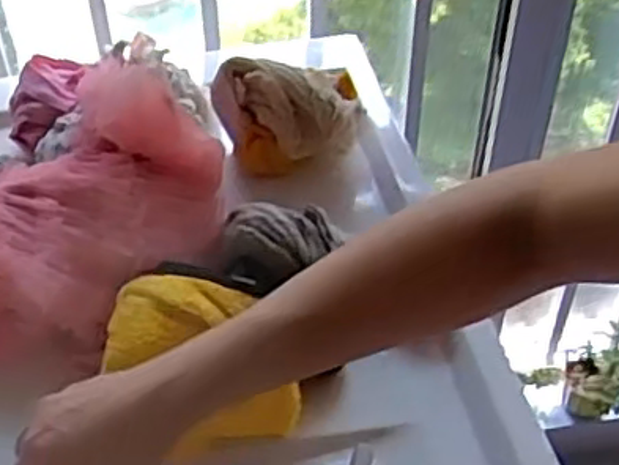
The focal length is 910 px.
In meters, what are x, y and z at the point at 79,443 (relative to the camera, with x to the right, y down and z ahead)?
(-0.125, 0.115, 0.490)

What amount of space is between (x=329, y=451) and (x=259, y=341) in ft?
0.641

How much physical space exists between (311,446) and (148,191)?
0.229 meters

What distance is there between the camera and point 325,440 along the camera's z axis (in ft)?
2.118

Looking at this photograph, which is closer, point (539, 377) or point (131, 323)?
point (131, 323)

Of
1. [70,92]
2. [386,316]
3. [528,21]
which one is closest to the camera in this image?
[386,316]

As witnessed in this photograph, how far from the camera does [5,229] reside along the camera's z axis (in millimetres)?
656

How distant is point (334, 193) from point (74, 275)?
26.7 cm

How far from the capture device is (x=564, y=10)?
3.845 ft

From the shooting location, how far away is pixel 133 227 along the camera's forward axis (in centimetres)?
68.1

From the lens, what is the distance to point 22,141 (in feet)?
2.647

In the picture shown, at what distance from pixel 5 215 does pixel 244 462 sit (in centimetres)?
25.3

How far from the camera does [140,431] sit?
0.487 metres

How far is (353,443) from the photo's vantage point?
646mm

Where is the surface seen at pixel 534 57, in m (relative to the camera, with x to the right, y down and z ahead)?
(0.293, -0.230, 1.226)

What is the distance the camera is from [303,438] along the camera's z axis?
2.113ft

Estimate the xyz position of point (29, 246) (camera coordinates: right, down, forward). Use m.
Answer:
(-0.205, 0.011, 0.650)

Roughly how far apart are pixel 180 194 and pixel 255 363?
0.266m

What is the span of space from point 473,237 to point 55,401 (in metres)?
0.251

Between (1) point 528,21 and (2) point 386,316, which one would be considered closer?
(2) point 386,316

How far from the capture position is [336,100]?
0.793m

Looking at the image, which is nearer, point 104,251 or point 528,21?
point 104,251

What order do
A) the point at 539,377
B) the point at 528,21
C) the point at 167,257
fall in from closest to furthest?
the point at 167,257 → the point at 528,21 → the point at 539,377
